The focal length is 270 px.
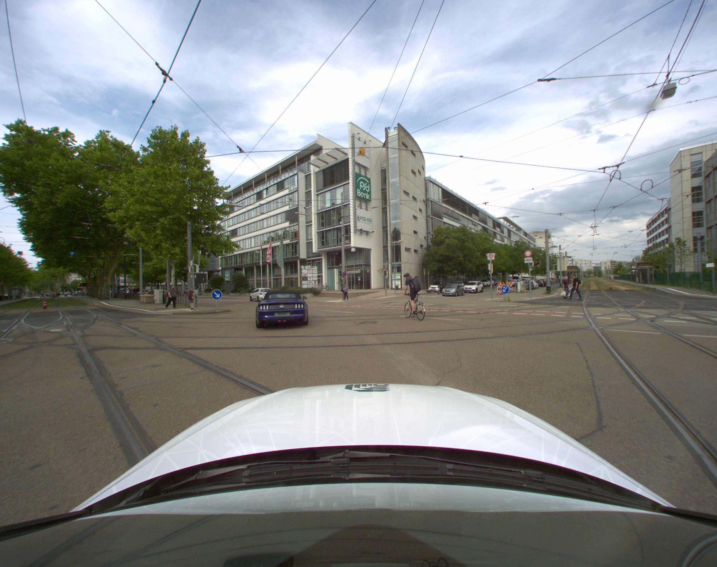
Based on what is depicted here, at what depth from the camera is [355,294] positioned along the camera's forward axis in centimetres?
3356

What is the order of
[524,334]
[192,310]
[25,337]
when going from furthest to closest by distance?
1. [192,310]
2. [25,337]
3. [524,334]

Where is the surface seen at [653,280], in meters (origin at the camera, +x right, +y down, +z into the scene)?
(44.29, -0.21, 40.99)

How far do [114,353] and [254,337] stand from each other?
10.6ft

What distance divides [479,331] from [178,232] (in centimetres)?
2573

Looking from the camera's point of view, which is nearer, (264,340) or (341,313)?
(264,340)

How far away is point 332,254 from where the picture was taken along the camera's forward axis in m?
48.2

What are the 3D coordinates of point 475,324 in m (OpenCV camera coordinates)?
(3.90, 1.47, 9.35)

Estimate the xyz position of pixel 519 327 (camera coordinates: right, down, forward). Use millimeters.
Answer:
(4927, 1408, 8493)

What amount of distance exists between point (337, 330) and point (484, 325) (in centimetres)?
495

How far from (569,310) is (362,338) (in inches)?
449

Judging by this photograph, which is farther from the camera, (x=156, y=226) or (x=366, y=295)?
(x=366, y=295)

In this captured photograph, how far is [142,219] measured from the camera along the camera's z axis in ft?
64.5

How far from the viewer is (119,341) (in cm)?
821

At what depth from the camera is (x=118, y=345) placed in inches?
295

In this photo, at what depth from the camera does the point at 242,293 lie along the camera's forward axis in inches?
1856

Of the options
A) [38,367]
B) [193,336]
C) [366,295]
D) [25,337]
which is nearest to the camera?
[38,367]

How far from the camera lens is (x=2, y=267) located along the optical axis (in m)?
45.8

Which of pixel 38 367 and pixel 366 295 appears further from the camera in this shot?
pixel 366 295

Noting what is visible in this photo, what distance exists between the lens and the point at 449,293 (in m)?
31.1

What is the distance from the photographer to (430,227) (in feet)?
168

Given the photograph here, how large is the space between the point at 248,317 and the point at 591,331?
13985 mm

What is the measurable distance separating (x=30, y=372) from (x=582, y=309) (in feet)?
61.5
